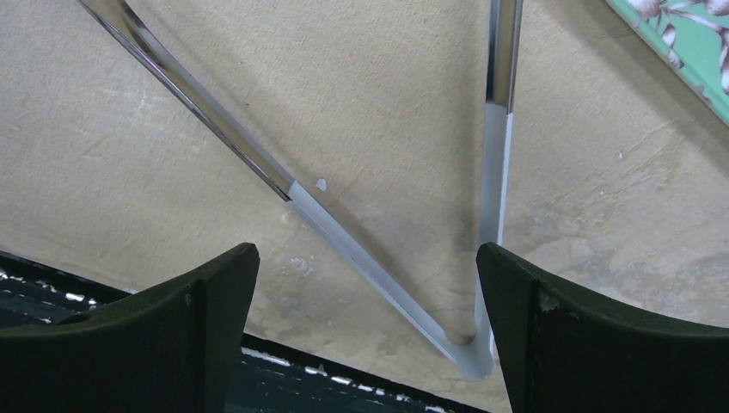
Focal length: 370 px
- What's the left-right separation from the fingertips to the green flowered tray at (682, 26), in mm?
- 130 mm right
